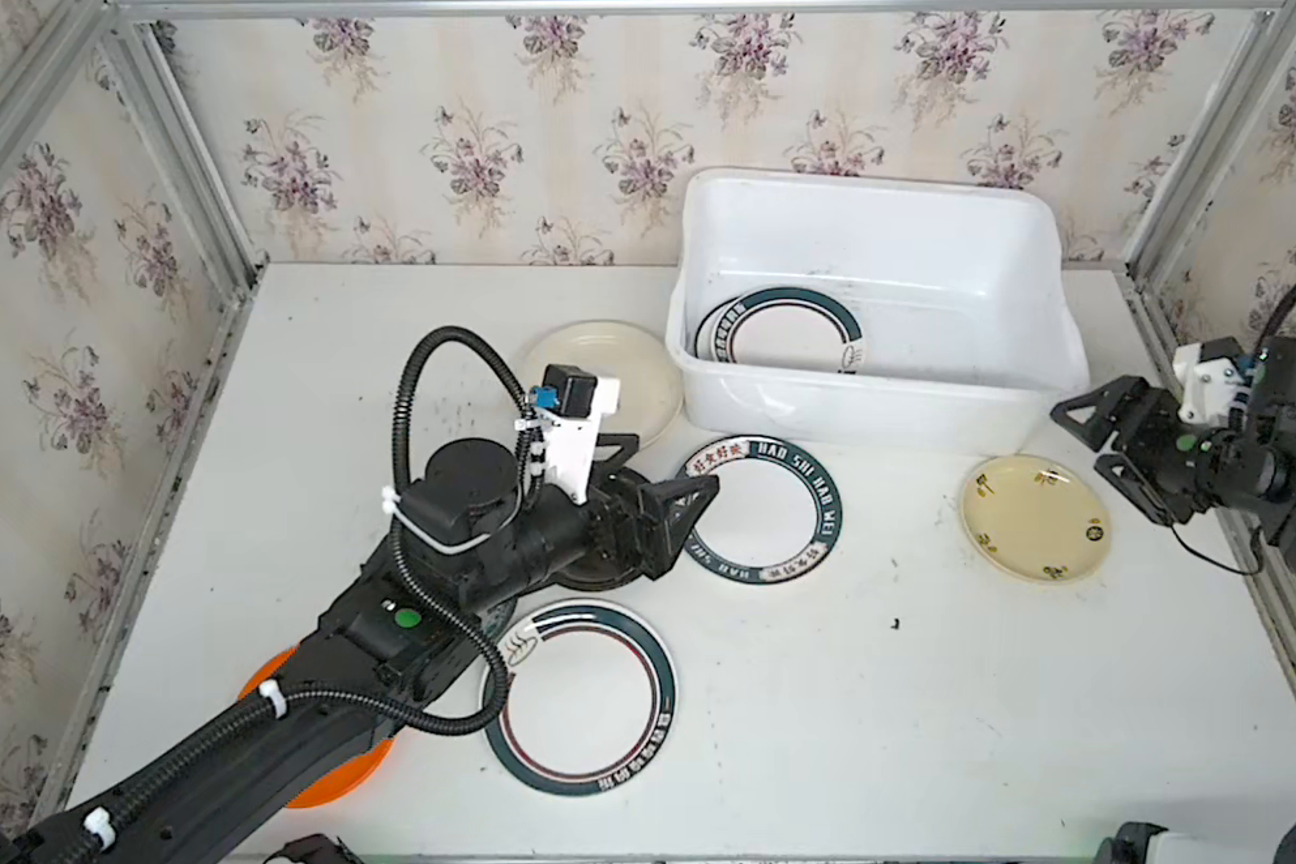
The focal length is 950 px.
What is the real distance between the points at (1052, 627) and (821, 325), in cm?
42.3
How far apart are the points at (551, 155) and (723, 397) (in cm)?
37.4
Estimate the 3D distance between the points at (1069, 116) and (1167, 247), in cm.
24.0
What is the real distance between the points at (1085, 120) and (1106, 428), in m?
0.538
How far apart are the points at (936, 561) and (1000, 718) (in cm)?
16.2
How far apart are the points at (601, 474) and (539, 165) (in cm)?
54.3
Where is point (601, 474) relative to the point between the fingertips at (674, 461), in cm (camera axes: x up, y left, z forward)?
-1.3, 5.9, 2.1
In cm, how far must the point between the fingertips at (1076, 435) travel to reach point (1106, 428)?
8.8
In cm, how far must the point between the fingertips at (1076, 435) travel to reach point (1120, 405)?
9.6
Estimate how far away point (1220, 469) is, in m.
0.688
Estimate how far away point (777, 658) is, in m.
0.907
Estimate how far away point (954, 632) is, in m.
0.920
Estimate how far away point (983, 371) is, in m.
1.127
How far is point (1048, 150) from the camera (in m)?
1.179
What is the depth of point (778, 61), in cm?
109.9
